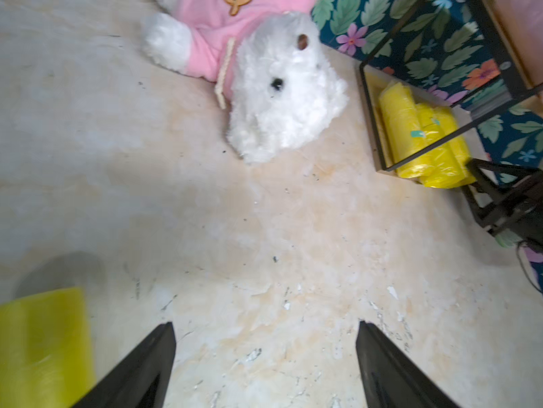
Need depth of the spot at pixel x=23, y=263 from the camera.
A: 16.3 centimeters B: 10.3 centimeters
A: 16.3 centimeters

Camera-to-spot at pixel x=14, y=113 range?
A: 32.9 centimeters B: 18.9 centimeters C: 10.9 centimeters
B: 18.9 centimeters

Please report the distance between the lens and the spot at pixel x=3, y=241.
A: 4.5 centimeters B: 8.6 centimeters C: 16.2 centimeters
C: 16.2 centimeters

Please report the distance between the lens and the spot at pixel x=130, y=98.
A: 23.6 centimeters B: 44.9 centimeters
A: 23.6 centimeters

distance camera the spot at pixel x=348, y=342
A: 25.5 centimeters B: 47.3 centimeters
A: 25.5 centimeters

I'd like the distance from the camera to the spot at pixel x=74, y=177.
A: 5.1 centimeters B: 2.6 centimeters C: 9.9 centimeters D: 19.3 centimeters
D: 19.3 centimeters

What's the as-the-crow-flies distance from the spot at pixel x=23, y=263 to the spot at pixel x=44, y=198?
A: 4.7 centimeters B: 3.2 centimeters C: 7.1 centimeters
A: 4.7 centimeters

Can you tell if the spot at pixel x=44, y=198 is more than 40 centimeters away from the camera?
A: Yes B: No
B: No

